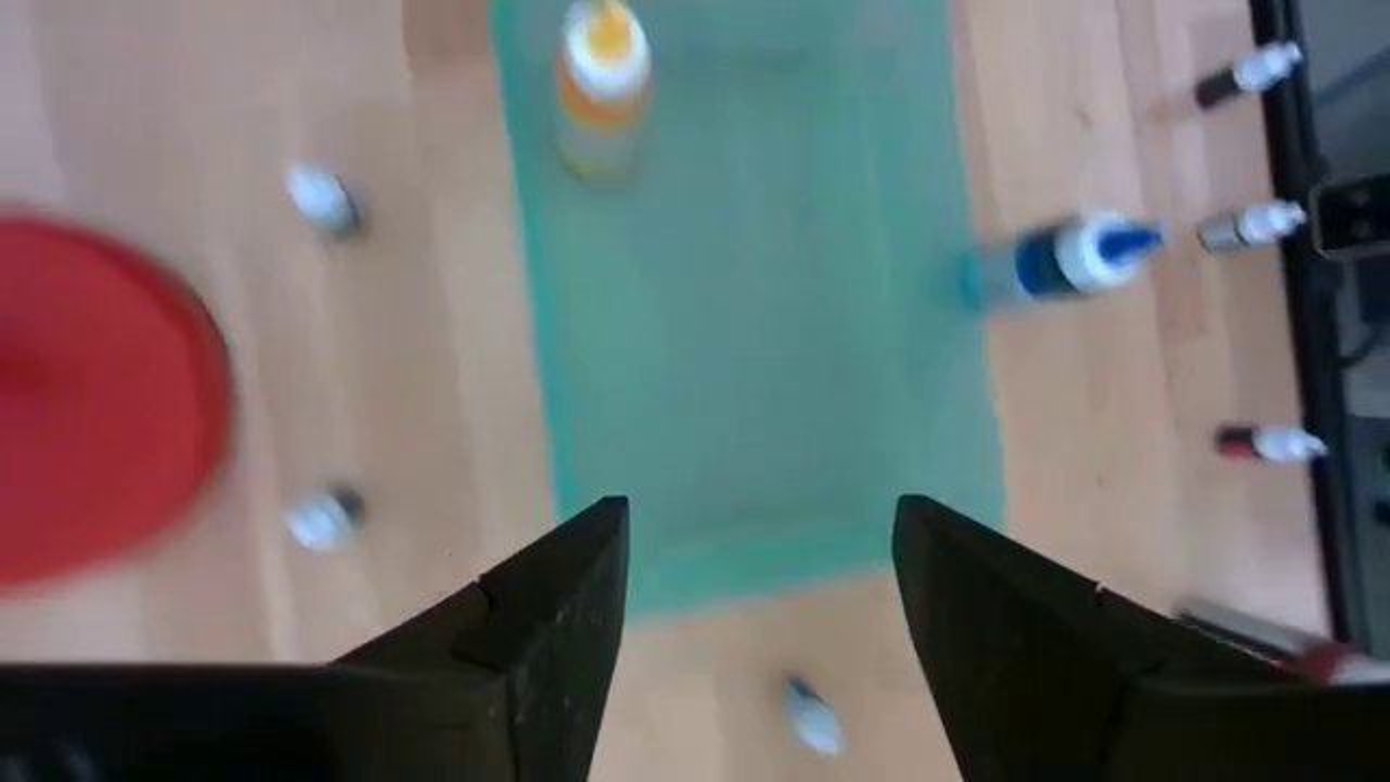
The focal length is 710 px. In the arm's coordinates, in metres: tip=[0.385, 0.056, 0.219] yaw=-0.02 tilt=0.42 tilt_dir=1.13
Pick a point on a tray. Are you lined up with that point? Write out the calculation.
Tray: at (759, 326)
Going straight down, the gripper lands at: (638, 456)
Offset right in the picture ≈ 0.060 m
Offset up in the picture ≈ 0.063 m
Picture right, in the arm's axes = (cos(yaw), sin(yaw)) = (cos(-0.02), sin(-0.02)) = (1.000, -0.020)
Picture up, in the arm's axes = (-sin(yaw), cos(yaw)) = (0.020, 1.000)
Move = offset right × picture right + offset up × picture up = 0.060 × (1.000, -0.020) + 0.063 × (0.020, 1.000) = (0.061, 0.062) m
Target = tip + move = (0.385, 0.056) + (0.061, 0.062) = (0.446, 0.118) m
Distance to move = √(0.061² + 0.062²) = 0.087 m
Lined up (within 0.02 m)? 0.087 ≥ 0.02, so no
